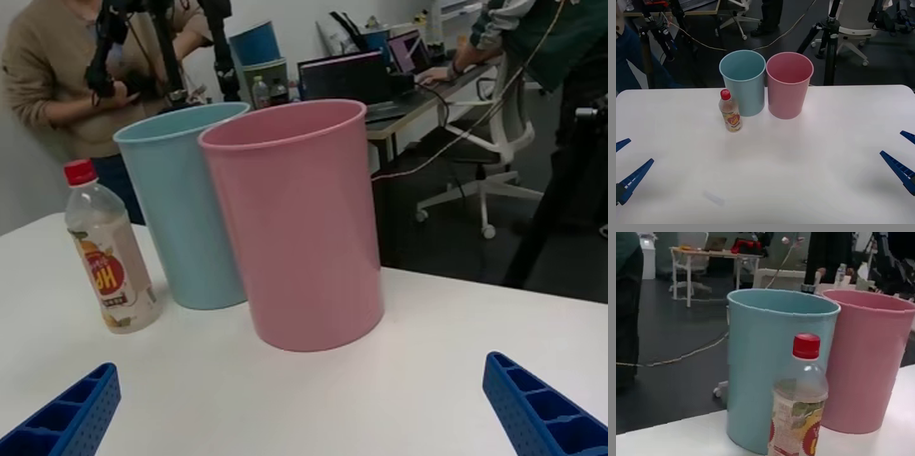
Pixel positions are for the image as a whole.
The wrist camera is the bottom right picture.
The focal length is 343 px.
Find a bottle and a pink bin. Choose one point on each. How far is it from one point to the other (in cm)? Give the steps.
Bottle: at (796, 419), depth ≈ 40.2 cm
Pink bin: at (865, 358), depth ≈ 54.1 cm
Difference in the image plane ≈ 14.4 cm
Depth difference = 54.1 − 40.2 = 13.9 cm
Straight-line distance = √(difference in the image plane² + depth difference²) = √(14.4² + 13.9²) = 20.0 cm
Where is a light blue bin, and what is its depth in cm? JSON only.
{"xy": [773, 366], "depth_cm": 45.6}
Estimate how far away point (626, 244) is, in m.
1.911
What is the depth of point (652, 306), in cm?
487.7
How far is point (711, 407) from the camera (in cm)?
231.8
